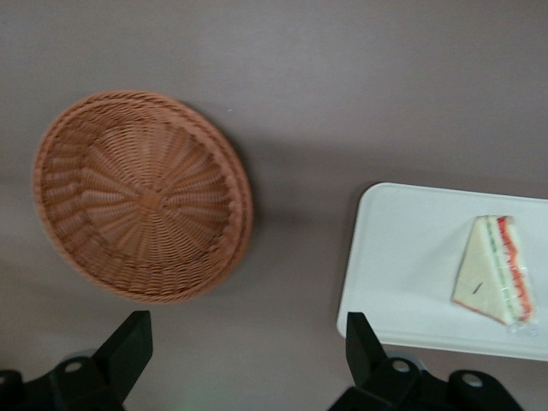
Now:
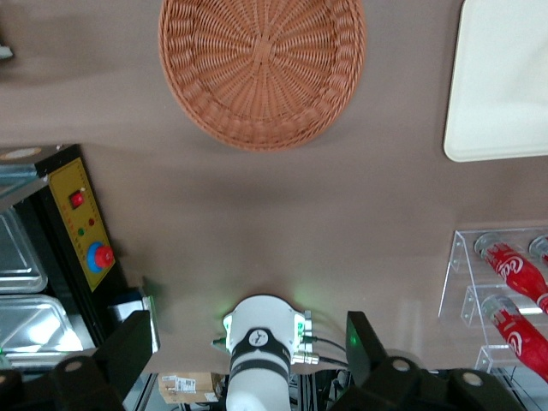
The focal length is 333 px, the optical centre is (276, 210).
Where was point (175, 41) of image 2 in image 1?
[54, 176]
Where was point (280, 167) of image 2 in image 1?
[164, 308]
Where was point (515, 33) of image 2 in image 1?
[412, 232]
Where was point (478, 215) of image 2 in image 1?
hidden
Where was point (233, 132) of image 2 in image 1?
[108, 274]
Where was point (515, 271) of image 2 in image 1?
out of view
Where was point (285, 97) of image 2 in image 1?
[173, 246]
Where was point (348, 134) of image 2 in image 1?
[240, 290]
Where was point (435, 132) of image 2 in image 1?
[330, 305]
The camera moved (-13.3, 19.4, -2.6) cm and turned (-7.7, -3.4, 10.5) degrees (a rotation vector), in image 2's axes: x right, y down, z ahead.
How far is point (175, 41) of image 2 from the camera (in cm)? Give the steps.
Match in image 1: (54, 176)
Lens distortion: small
With the camera's turn undone = (54, 176) rotated by (7.7, 3.4, -10.5) degrees = (72, 171)
Disparity in y = 171 - 41 = 130 px
Pixels from centre = 171 - 210 = -39 px
Depth = (focal length × move down - pixels from centre × move ahead) / disparity = (333 × 19.4 - (-39) × (-2.6)) / 130 = (6460.2 - 101.4) / 130 = 6358.8 / 130 = 48.9 cm
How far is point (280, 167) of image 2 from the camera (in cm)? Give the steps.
Match in image 1: (164, 308)
Lens distortion: small
With the camera's turn undone = (164, 308) rotated by (7.7, 3.4, -10.5) degrees = (203, 276)
Disparity in y = 276 - 167 = 109 px
Pixels from centre = 276 - 210 = 66 px
Depth = (focal length × move down - pixels from centre × move ahead) / disparity = (333 × 19.4 - 66 × (-2.6)) / 109 = (6460.2 - (-171.6)) / 109 = 6631.8 / 109 = 60.8 cm
